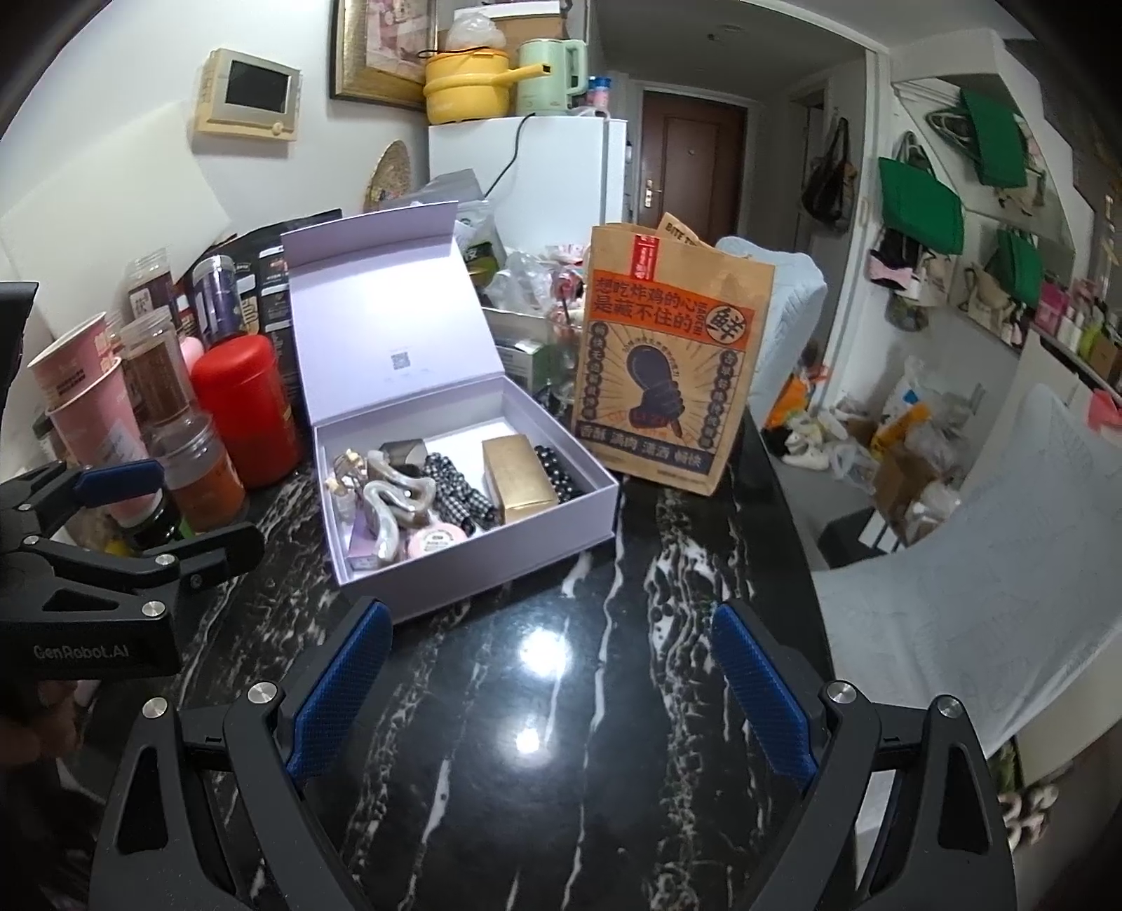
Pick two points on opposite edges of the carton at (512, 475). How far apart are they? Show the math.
Physical size ≈ 5.0 cm
Edge pixels: (488, 486), (541, 464)
Size in pixels = √((541 − 488)² + (486 − 464)²) = 57 px
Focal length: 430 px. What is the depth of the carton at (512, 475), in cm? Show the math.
Depth = focal length × physical size / size in pixels = 430 × 5.0 / 57 = 37.7 cm
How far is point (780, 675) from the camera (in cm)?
7.7
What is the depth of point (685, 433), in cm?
38.1
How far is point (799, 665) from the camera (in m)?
0.080
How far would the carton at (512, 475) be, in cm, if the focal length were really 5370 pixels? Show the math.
Depth = focal length × physical size / size in pixels = 5370 × 5.0 / 57 = 471.1 cm
